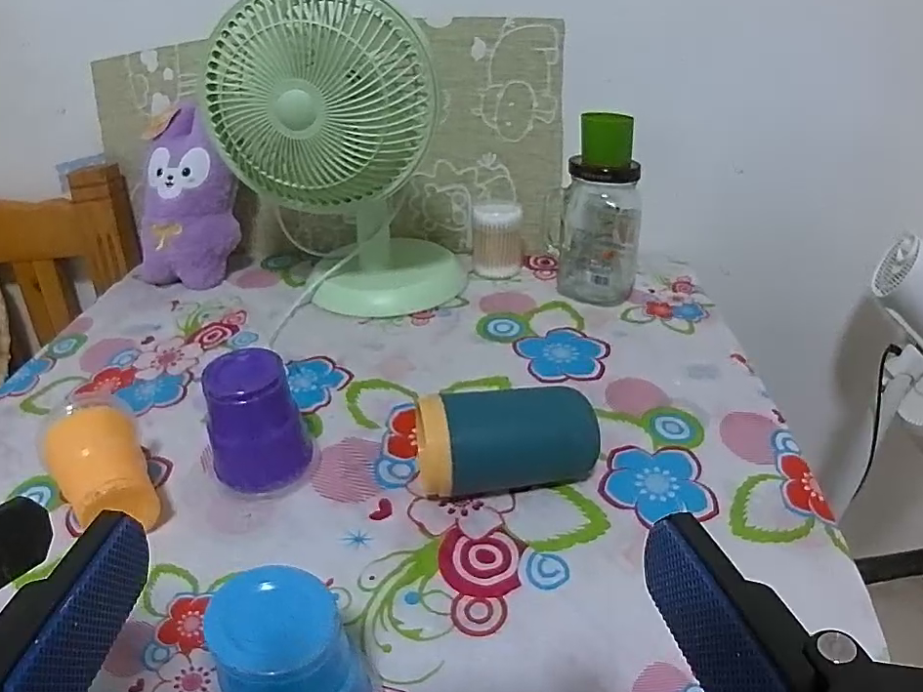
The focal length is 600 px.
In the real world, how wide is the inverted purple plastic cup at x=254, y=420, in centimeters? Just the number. 5.9
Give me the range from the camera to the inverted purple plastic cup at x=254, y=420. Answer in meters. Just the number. 0.355
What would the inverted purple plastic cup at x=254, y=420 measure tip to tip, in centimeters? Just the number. 9.3
